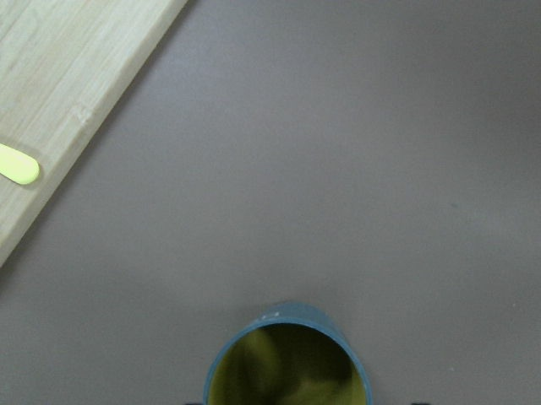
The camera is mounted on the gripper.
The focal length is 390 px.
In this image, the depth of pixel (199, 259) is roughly 30.1 centimeters.
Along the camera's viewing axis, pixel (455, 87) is 29.7 centimeters out.
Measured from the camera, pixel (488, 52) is 29.8 centimeters away.
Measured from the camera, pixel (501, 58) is 29.7 centimeters away.
